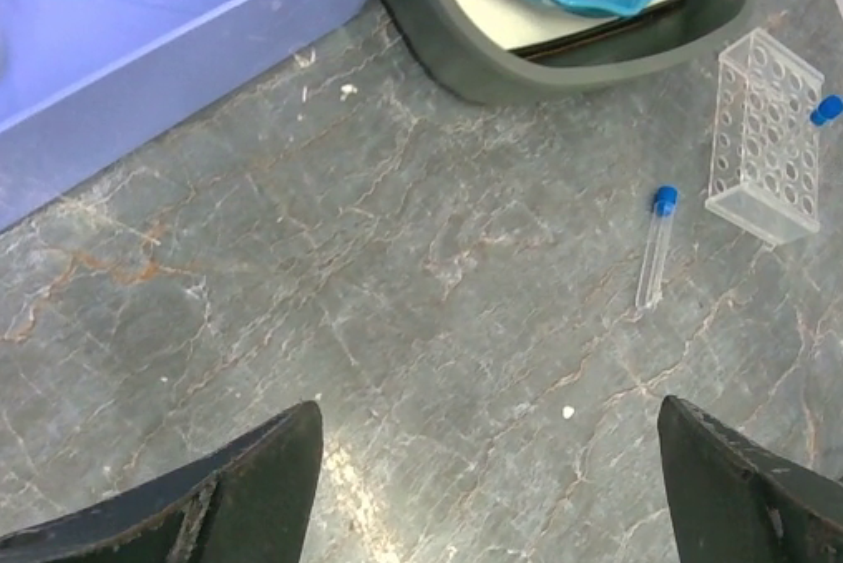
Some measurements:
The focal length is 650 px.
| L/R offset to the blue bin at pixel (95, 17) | Left 167 mm |
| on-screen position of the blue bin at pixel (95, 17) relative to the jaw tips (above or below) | Above |
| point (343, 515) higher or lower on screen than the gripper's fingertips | Lower |
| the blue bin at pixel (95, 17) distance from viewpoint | 271 mm |
